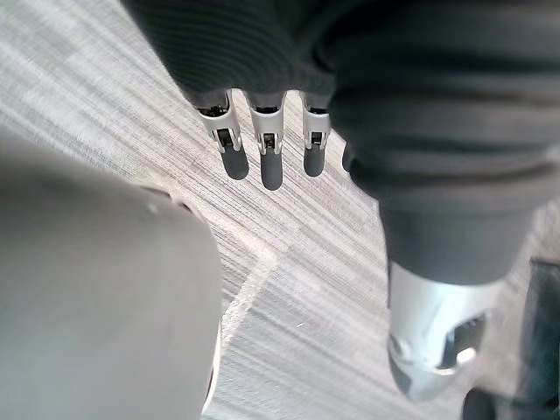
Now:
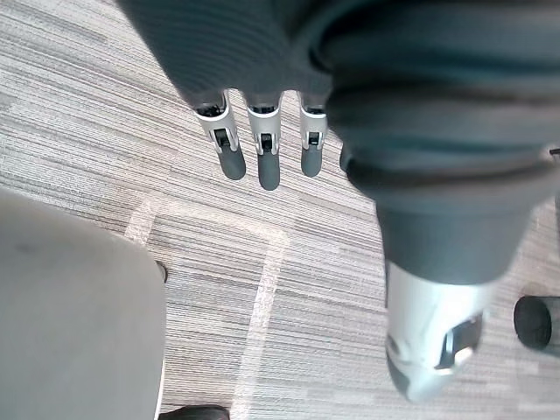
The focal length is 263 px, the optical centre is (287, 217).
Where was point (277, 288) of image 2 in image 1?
[251, 306]
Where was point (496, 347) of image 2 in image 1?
out of view
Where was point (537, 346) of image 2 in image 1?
out of view
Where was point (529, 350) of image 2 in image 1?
out of view
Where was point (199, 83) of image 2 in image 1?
on the gripper
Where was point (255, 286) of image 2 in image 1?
[231, 298]
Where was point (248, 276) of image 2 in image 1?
[228, 287]
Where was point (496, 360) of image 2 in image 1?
out of view
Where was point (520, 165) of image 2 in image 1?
on the gripper
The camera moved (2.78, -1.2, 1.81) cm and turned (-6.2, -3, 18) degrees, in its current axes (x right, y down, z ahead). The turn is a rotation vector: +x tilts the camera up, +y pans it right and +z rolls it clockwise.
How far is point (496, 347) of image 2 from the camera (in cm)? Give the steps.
In image 1: out of view, so can't triangulate
Depth ≈ 75.8 cm
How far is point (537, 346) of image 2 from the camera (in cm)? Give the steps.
In image 1: out of view, so can't triangulate
Depth ≈ 77.2 cm
